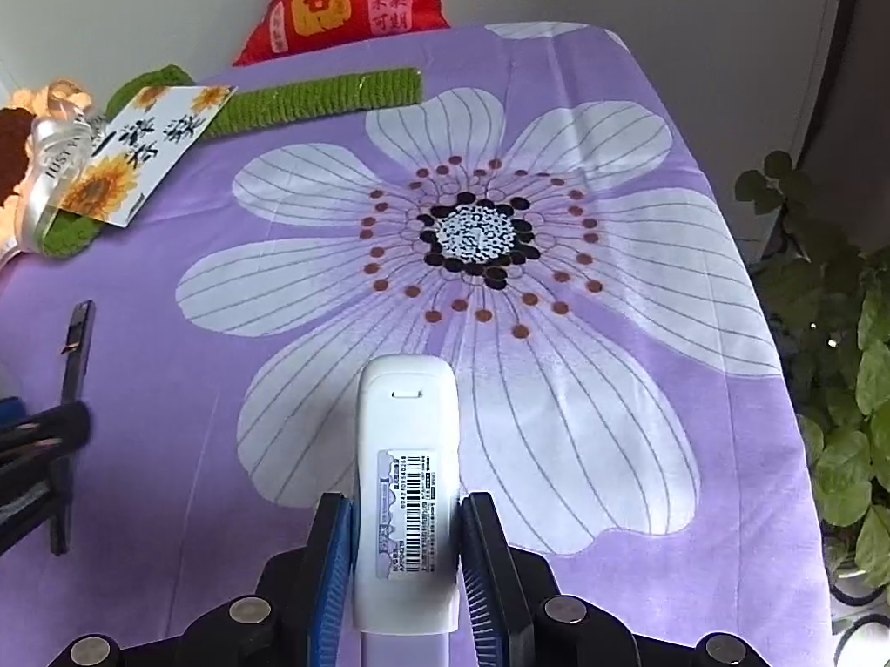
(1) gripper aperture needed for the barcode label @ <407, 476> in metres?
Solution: 0.013 m
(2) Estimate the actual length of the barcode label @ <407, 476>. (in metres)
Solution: 0.029 m
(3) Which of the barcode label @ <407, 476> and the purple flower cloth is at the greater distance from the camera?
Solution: the purple flower cloth
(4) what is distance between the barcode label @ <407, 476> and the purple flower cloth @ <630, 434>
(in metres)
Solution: 0.081 m
